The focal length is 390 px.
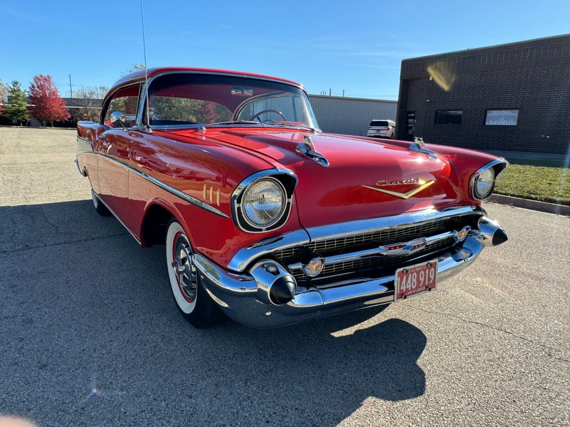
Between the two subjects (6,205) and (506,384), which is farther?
(6,205)

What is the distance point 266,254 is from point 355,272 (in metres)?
0.54

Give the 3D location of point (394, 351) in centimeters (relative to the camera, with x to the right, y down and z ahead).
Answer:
(63, 79, 225)

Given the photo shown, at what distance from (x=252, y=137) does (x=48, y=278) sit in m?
2.02

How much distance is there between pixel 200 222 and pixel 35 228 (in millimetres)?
3275

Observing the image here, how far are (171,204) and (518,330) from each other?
90.6 inches

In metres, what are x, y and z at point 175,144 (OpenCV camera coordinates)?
(-0.65, -0.41, 2.32)

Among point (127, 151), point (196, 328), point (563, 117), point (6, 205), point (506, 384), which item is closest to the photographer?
point (506, 384)

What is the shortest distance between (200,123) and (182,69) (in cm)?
43

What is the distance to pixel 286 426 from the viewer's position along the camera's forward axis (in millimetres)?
1684

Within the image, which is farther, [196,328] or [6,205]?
[6,205]

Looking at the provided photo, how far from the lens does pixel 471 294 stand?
2.97 meters

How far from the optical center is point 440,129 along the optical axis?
17188mm

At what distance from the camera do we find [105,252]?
3676 millimetres

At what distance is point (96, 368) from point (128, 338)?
29 cm

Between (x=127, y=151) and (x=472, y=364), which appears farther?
(x=127, y=151)

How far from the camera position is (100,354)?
2.13 m

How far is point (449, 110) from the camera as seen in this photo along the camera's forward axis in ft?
55.0

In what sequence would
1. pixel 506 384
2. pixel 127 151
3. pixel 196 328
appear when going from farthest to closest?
pixel 127 151 → pixel 196 328 → pixel 506 384

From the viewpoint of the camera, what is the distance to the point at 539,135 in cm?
1416

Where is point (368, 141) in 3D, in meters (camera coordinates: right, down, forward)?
(0.63, -0.55, 2.93)

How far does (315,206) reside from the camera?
194 cm

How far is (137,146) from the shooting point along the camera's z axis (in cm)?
283
